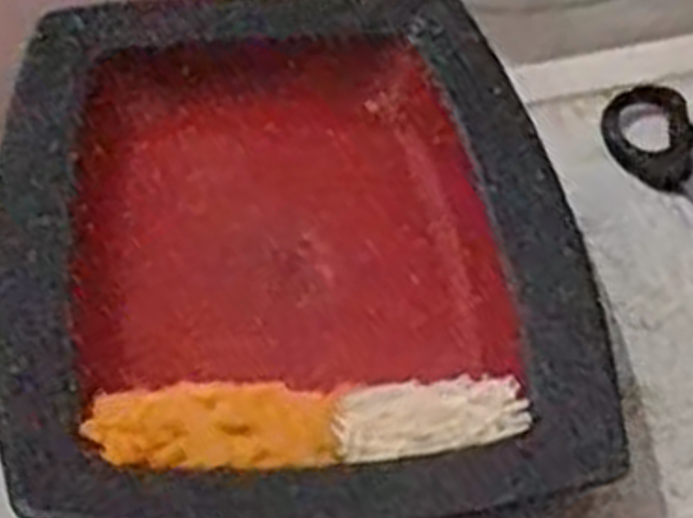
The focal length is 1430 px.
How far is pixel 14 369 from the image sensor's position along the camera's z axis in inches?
15.16

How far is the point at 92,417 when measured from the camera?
370 mm

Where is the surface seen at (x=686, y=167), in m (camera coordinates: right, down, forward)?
(0.115, -0.031, 0.498)

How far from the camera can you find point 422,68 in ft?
1.668

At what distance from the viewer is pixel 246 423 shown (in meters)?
0.375

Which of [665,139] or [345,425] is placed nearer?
[345,425]

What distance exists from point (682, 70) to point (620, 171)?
0.256 feet

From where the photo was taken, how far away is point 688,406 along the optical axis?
1.357ft

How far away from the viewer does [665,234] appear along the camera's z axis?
47.1 centimetres

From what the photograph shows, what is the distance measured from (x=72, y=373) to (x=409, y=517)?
0.327 ft

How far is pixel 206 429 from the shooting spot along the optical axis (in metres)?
0.372

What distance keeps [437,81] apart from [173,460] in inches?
7.78

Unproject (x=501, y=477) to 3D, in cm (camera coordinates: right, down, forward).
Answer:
(3.9, 5.6, 36.8)

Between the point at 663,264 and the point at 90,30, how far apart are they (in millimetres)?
210

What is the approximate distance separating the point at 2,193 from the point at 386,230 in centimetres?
12.3

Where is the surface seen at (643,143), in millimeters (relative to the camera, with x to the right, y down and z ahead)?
(101, -40, 503)

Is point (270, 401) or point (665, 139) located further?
point (665, 139)

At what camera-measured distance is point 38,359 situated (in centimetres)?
38.7

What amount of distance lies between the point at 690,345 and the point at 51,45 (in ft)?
0.779

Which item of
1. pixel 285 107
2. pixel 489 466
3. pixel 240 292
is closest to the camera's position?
pixel 489 466

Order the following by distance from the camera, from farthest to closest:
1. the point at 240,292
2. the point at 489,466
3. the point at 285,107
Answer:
the point at 285,107, the point at 240,292, the point at 489,466

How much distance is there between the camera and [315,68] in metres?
0.502

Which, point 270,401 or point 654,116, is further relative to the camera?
point 654,116
